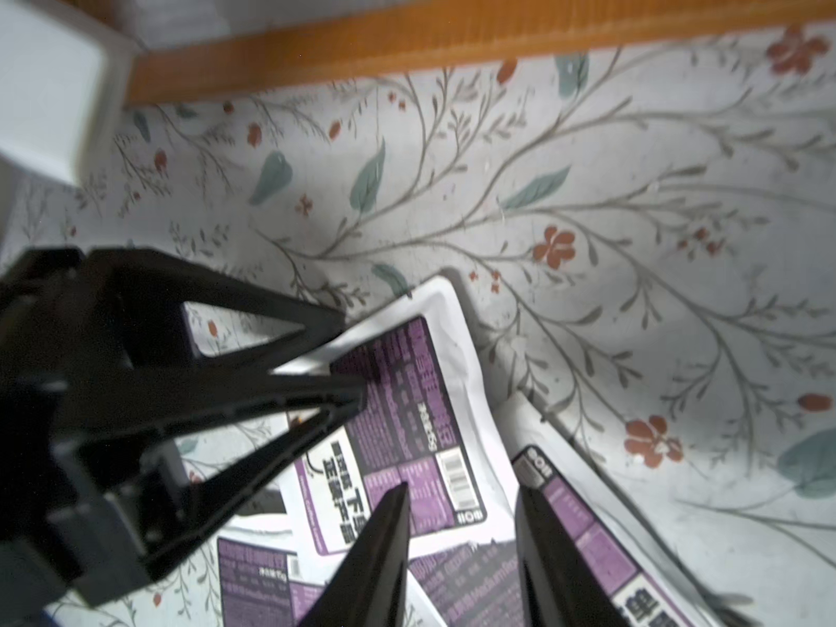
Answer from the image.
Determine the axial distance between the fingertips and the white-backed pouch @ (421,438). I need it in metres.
0.052

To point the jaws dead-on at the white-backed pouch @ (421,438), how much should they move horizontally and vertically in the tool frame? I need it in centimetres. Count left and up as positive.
(2.1, -3.0)

